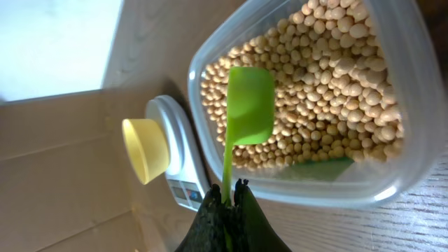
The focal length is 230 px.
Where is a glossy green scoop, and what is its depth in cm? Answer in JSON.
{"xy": [250, 105], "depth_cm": 11.2}
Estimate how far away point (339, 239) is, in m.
0.196
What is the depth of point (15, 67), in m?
0.688
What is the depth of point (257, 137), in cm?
11.5
